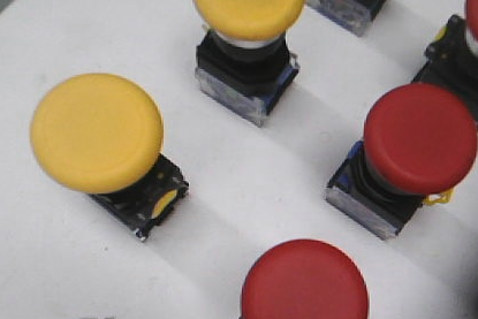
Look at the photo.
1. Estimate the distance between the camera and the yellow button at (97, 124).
Around 17.0 cm.
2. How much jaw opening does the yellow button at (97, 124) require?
Around 3.8 cm.
